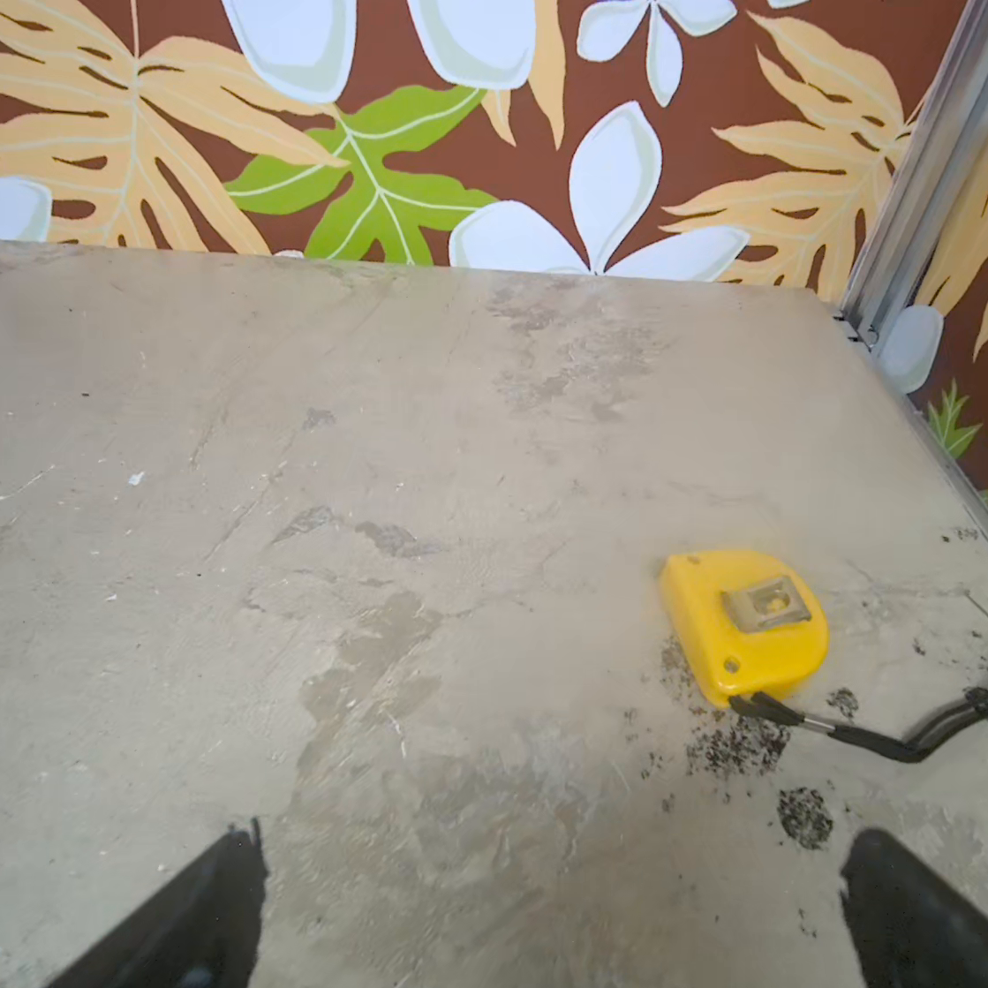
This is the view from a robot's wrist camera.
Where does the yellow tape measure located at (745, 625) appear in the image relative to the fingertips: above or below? above
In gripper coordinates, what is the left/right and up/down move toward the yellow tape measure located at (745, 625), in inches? right by 2.8 / down by 1.6
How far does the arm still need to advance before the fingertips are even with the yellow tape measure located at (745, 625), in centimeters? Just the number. 12.0
